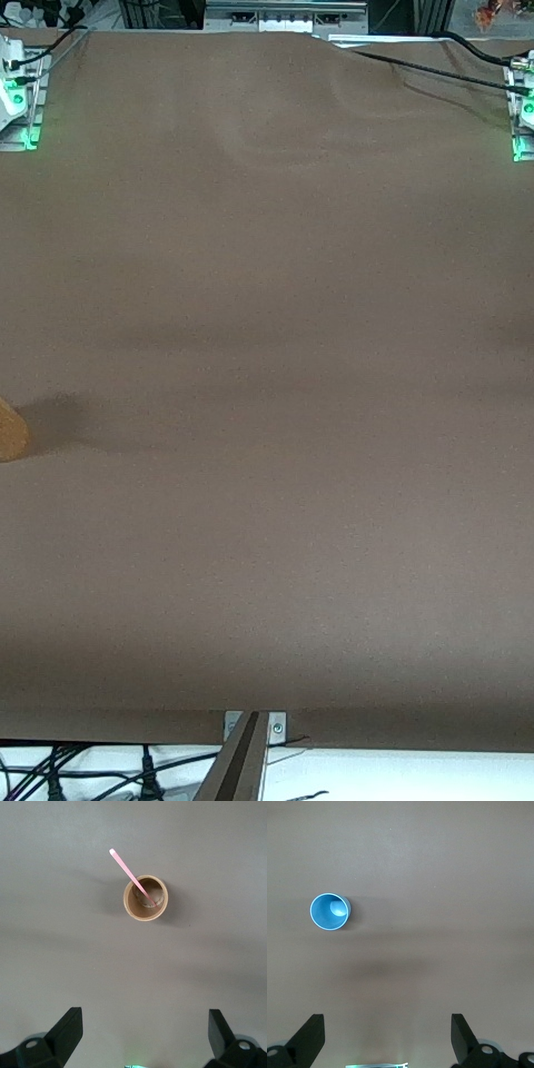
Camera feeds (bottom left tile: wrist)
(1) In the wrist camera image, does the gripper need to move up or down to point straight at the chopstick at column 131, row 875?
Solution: Up
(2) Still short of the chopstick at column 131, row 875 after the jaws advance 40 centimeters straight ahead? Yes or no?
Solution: No
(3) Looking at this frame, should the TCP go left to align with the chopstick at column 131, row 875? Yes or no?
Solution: Yes
